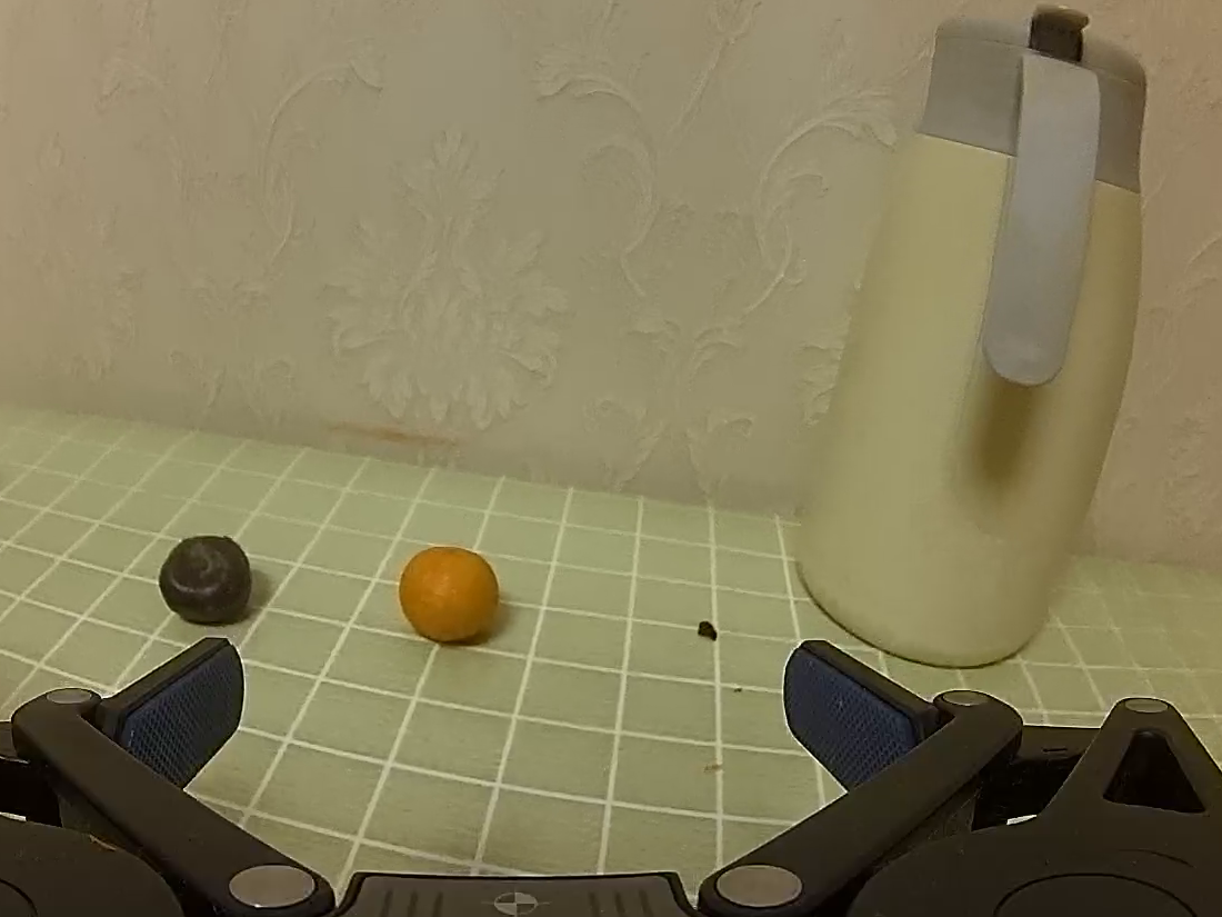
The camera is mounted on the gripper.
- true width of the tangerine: 0.042 meters
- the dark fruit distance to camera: 0.327 meters
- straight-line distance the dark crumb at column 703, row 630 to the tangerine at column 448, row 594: 0.116 meters
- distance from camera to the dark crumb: 0.353 meters
